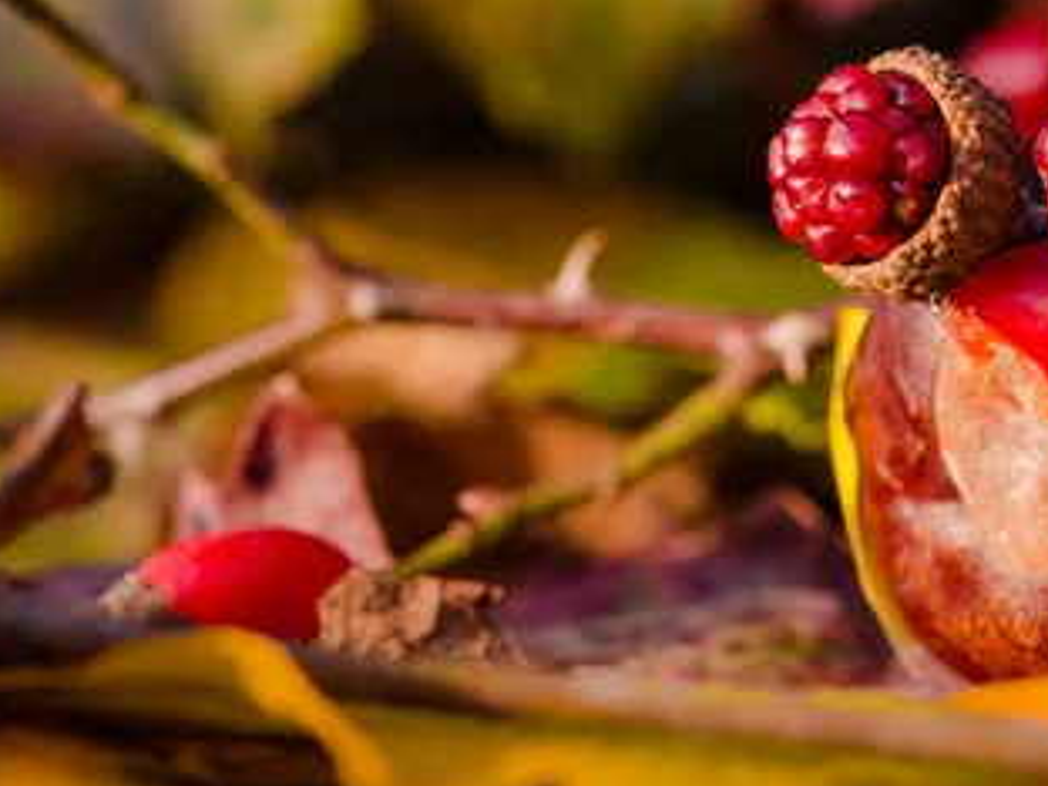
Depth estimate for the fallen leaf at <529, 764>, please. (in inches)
Around 9.2 inches.
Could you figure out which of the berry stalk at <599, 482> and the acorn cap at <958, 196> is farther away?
The berry stalk.
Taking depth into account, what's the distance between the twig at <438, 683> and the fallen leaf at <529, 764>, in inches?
Around 0.4 inches.
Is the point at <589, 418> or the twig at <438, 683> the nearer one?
The twig at <438, 683>.
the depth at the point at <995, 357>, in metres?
Around 0.260 metres.
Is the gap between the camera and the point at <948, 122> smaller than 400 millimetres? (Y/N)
Y.
